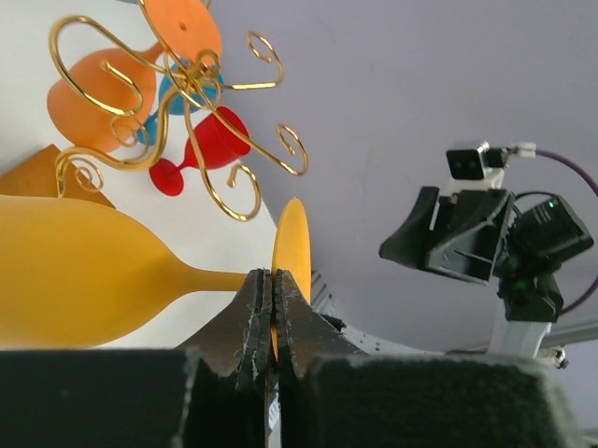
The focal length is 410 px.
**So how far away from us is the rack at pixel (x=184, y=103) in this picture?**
~0.33 metres

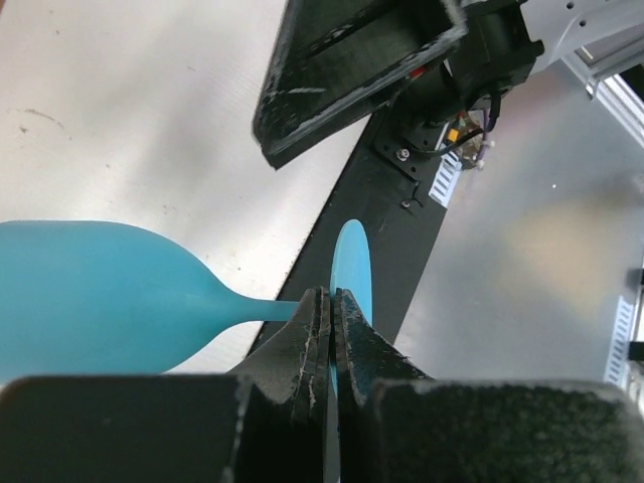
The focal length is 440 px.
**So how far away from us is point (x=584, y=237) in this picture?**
~0.61 metres

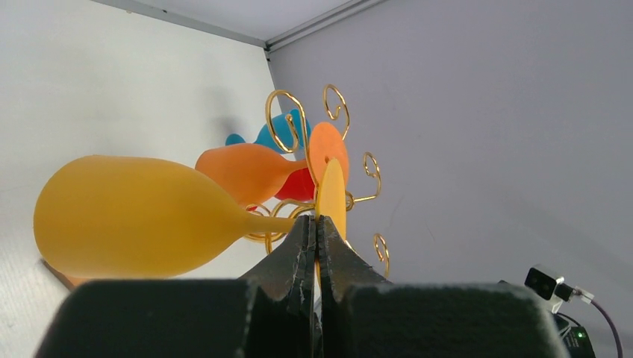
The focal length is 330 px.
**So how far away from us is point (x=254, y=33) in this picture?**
~0.86 metres

